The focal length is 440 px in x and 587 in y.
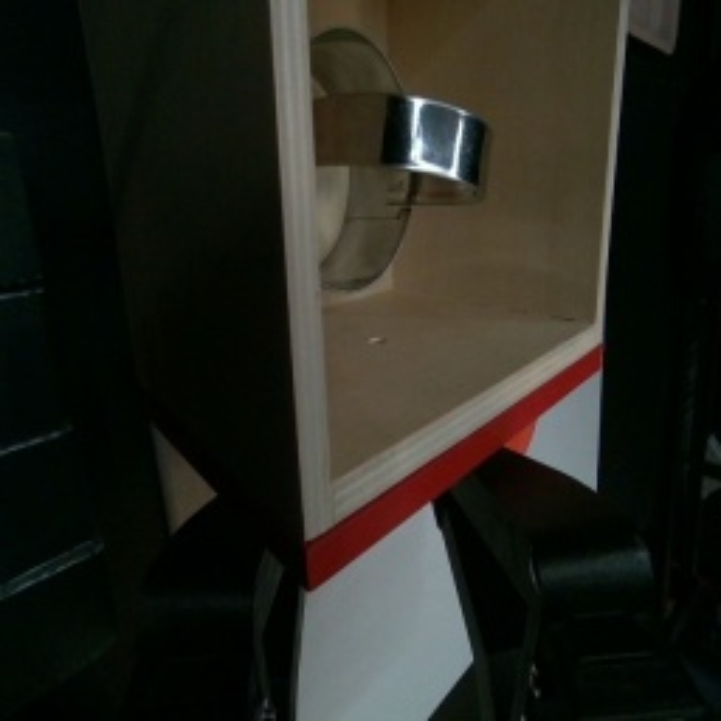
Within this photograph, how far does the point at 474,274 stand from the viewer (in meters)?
0.13

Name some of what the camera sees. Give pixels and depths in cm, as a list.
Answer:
- open drawer [466,353]: 10.6 cm
- round metal cutter [423,133]: 9.7 cm

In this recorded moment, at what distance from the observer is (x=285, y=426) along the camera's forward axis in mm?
62

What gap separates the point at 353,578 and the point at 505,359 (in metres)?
0.12

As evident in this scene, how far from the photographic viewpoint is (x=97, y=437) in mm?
119

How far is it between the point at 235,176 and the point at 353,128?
0.04m

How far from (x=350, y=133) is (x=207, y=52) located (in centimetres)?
4.2

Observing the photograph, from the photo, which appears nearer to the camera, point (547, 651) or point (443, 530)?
point (547, 651)

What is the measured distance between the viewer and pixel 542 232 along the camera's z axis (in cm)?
11.8

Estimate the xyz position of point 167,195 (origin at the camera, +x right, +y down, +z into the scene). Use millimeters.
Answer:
(-35, -23, 79)

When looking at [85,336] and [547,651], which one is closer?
[547,651]

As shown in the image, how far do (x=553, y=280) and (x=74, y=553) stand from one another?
0.14 meters

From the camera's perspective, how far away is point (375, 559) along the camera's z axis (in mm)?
197

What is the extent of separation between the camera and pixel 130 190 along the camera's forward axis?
3.69 inches

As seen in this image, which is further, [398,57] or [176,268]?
[398,57]

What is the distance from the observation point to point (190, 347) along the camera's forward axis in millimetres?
83

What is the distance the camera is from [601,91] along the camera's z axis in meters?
0.10

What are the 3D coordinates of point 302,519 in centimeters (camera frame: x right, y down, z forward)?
(-0.8, 1.7, 6.2)
